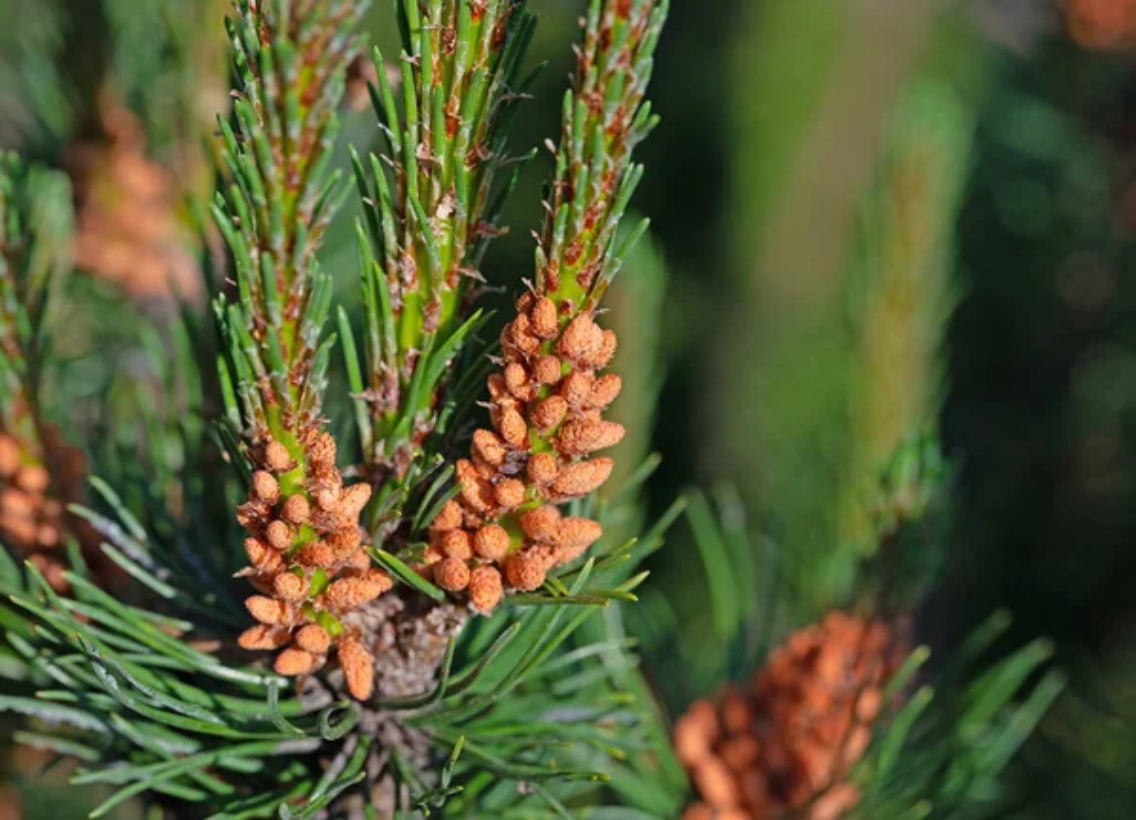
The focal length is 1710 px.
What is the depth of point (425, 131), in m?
0.217
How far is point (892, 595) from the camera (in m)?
0.310
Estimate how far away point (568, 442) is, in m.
0.217
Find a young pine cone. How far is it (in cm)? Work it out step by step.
Location: (529, 457)
Edges: (479, 608), (578, 313)
Span in the image = √((578 − 479)² + (608 − 313)²) = 311 px
True span ≈ 4.0 cm
Distance from the camera = focal length × true span / span in the image = 1710 × 4.0 / 311 = 22.0 cm
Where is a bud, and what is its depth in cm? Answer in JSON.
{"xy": [587, 436], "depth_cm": 21.6}
